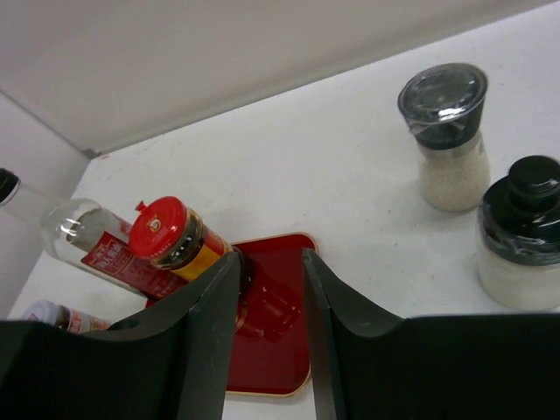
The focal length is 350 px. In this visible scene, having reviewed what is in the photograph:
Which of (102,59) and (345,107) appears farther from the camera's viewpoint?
(102,59)

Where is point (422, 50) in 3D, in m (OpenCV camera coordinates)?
(0.198, -0.229, 0.481)

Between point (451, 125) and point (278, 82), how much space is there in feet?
1.33

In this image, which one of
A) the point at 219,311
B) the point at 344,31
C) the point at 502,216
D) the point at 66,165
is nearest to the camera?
the point at 219,311

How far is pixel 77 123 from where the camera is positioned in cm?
76.6

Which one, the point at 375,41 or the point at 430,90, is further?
the point at 375,41

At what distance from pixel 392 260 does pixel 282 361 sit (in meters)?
0.15

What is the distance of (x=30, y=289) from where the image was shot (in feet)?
2.08

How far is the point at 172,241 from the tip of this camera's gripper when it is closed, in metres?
0.18

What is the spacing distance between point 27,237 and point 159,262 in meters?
0.60

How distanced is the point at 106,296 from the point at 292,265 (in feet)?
1.03

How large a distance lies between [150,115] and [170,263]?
490 millimetres

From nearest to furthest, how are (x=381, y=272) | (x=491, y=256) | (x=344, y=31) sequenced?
(x=491, y=256) → (x=381, y=272) → (x=344, y=31)

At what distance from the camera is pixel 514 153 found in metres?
0.34

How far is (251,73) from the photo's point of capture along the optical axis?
58.9cm

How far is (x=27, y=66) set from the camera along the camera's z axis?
25.44 inches

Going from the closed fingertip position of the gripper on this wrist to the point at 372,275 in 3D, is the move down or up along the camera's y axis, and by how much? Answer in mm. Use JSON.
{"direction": "down", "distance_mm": 43}

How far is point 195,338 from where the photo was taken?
0.09 m

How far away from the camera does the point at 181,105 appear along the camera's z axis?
67.5 centimetres

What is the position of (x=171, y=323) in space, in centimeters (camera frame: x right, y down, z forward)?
(-2.4, 2.4, 7.3)

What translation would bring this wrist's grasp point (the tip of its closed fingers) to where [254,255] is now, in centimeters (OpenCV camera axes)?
(-2.8, 3.3, 27.3)

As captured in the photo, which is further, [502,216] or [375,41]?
[375,41]

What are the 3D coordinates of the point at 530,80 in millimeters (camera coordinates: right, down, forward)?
(275, -146, 376)

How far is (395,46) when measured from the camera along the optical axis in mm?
512

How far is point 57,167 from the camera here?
812 mm

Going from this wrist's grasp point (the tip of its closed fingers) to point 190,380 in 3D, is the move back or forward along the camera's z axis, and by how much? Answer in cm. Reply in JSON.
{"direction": "back", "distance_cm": 6.8}

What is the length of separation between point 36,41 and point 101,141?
249mm
